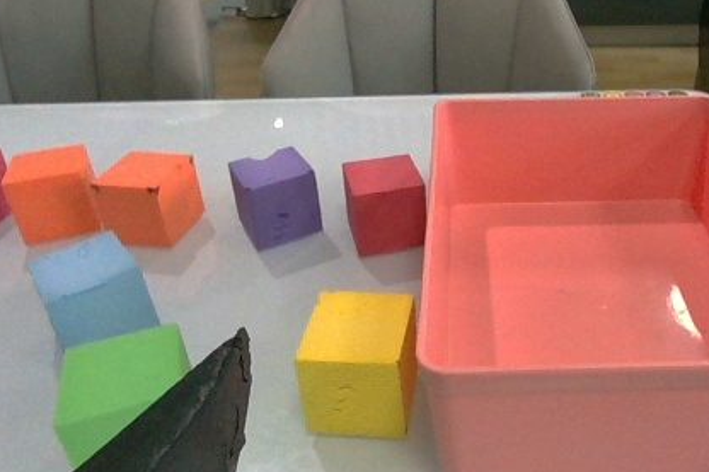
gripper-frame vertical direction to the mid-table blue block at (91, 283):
down
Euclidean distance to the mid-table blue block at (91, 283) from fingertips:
0.415 metres
